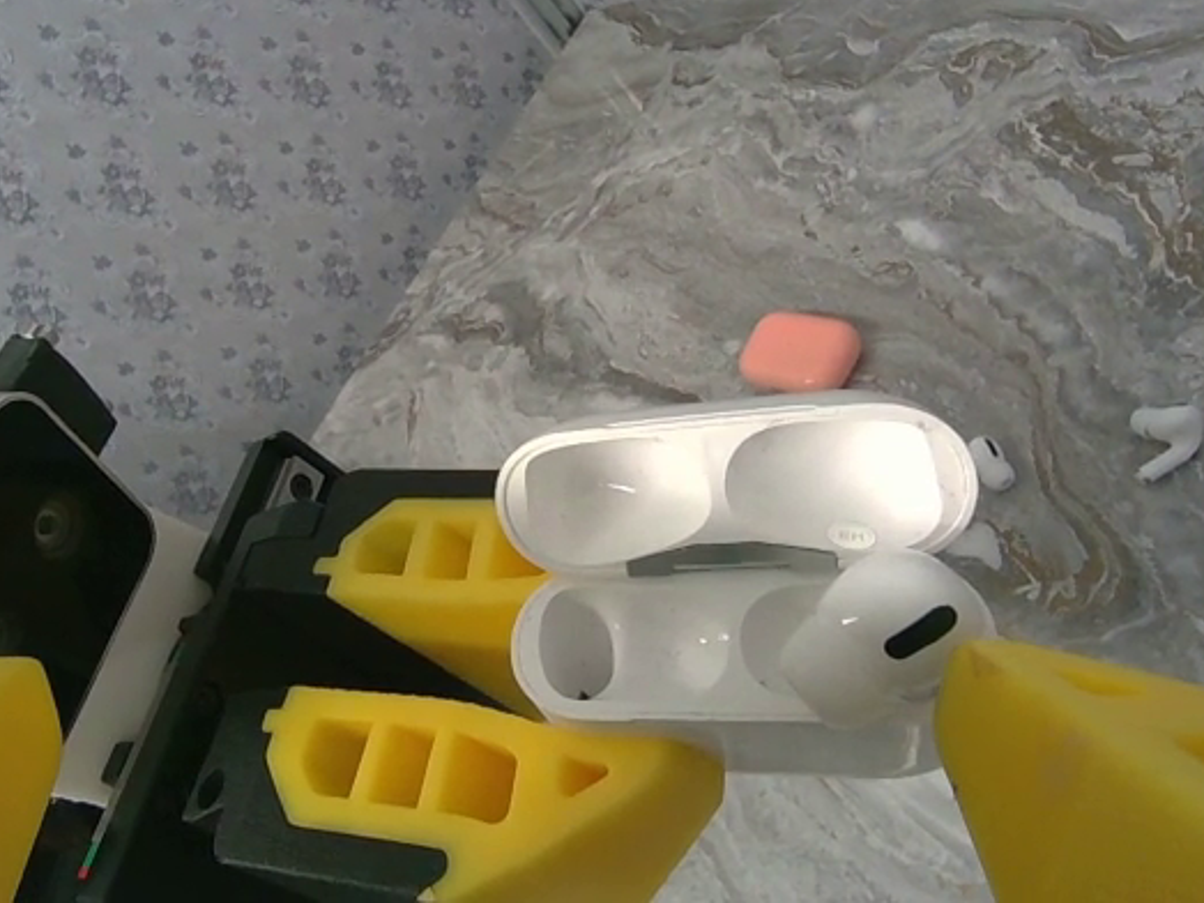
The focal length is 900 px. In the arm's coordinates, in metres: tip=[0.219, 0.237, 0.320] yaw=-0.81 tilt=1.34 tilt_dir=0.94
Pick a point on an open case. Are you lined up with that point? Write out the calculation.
Open case: pixel (714, 662)
Where the gripper would land if lowered straight down: (671, 795)
Error right in the picture ≈ 0.012 m
Error up in the picture ≈ 0.011 m
Picture right, in the arm's axes = (cos(yaw), sin(yaw)) = (cos(-0.81), sin(-0.81)) = (0.689, -0.724)
Picture up, in the arm's axes = (-sin(yaw), cos(yaw)) = (0.724, 0.689)
Move = error right · picture right + error up · picture up = 0.012 · (0.689, -0.724) + 0.011 · (0.724, 0.689) = (0.016, -0.001) m
Goal = tip + move = (0.219, 0.237) + (0.016, -0.001) = (0.235, 0.236) m
Distance to move = √(0.016² + (-0.001)²) = 0.016 m
Lined up (within 0.02 m)? 0.016 < 0.02, so yes
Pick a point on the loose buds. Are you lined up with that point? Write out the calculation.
Loose buds: pixel (1179, 427)
Where the gripper would land if lowered straight down: (671, 795)
Error right in the picture ≈ 0.105 m
Error up in the picture ≈ 0.180 m
Picture right, in the arm's axes = (cos(yaw), sin(yaw)) = (cos(-0.81), sin(-0.81)) = (0.689, -0.724)
Picture up, in the arm's axes = (-sin(yaw), cos(yaw)) = (0.724, 0.689)
Move = error right · picture right + error up · picture up = 0.105 · (0.689, -0.724) + 0.180 · (0.724, 0.689) = (0.203, 0.048) m
Goal = tip + move = (0.219, 0.237) + (0.203, 0.048) = (0.422, 0.285) m
Distance to move = √(0.203² + 0.048²) = 0.209 m
Lined up (within 0.02 m)? 0.209 ≥ 0.02, so no
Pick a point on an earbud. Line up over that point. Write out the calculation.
Earbud: pixel (889, 632)
Where the gripper would land if lowered straight down: (671, 795)
Error right in the picture ≈ 0.034 m
Error up in the picture ≈ 0.005 m
Picture right, in the arm's axes = (cos(yaw), sin(yaw)) = (cos(-0.81), sin(-0.81)) = (0.689, -0.724)
Picture up, in the arm's axes = (-sin(yaw), cos(yaw)) = (0.724, 0.689)
Move = error right · picture right + error up · picture up = 0.034 · (0.689, -0.724) + 0.005 · (0.724, 0.689) = (0.027, -0.021) m
Goal = tip + move = (0.219, 0.237) + (0.027, -0.021) = (0.246, 0.216) m
Distance to move = √(0.027² + (-0.021)²) = 0.034 m
Lined up before the move (within 0.02 m)? 0.034 ≥ 0.02, so no
